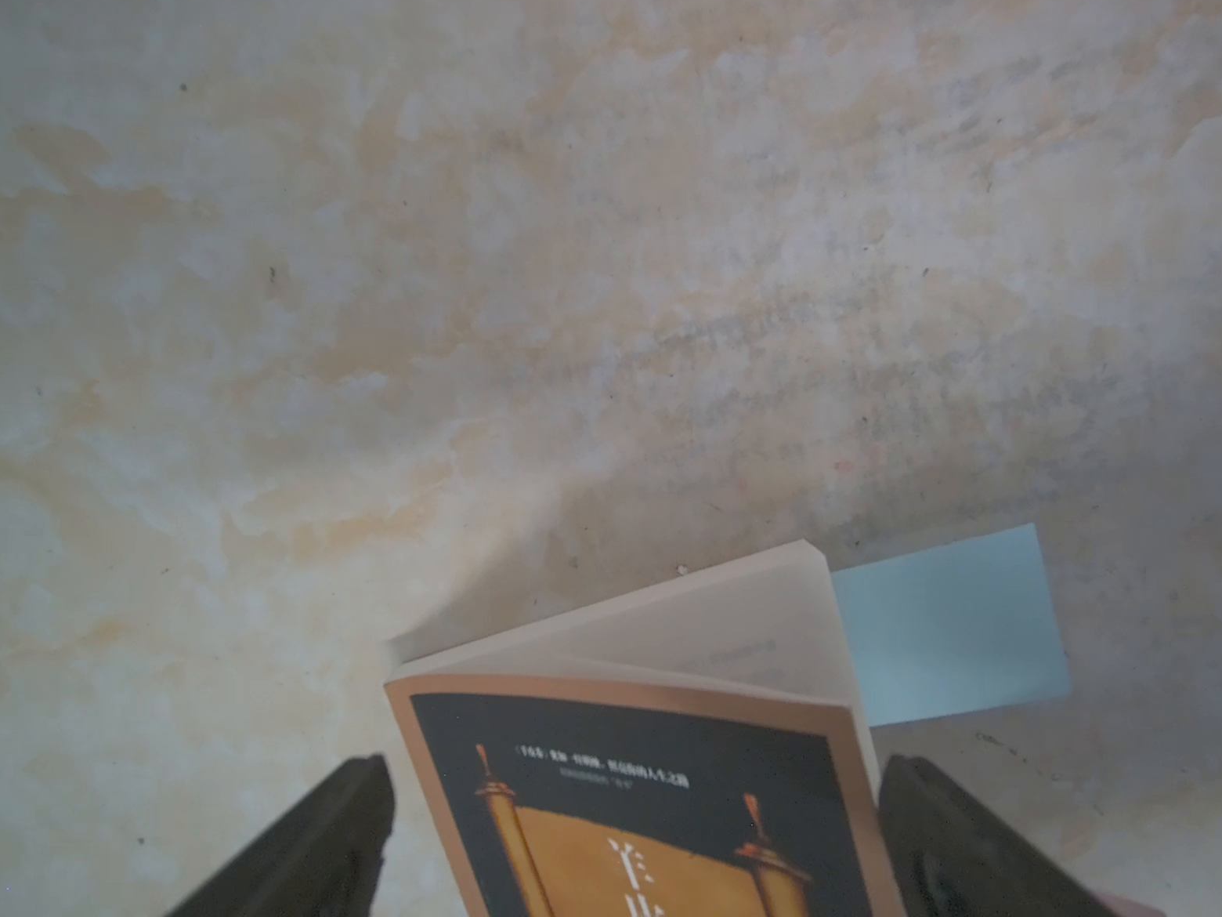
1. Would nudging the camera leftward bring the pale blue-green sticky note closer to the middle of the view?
no
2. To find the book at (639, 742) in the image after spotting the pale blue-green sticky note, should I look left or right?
left
